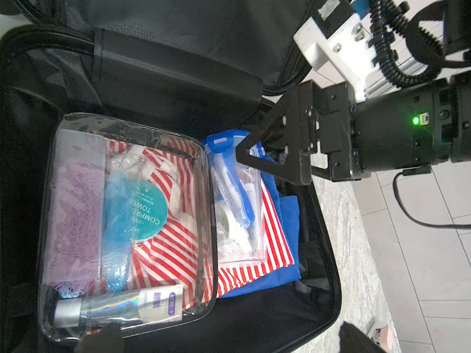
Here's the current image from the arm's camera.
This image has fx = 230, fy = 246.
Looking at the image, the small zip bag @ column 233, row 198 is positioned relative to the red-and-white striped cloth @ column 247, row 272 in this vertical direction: up.
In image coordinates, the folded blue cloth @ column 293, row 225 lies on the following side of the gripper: right.
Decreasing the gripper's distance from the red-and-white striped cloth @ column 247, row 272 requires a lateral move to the right.
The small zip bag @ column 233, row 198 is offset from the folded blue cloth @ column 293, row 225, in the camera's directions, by 89 millimeters left, 37 millimeters up and 47 millimeters back.
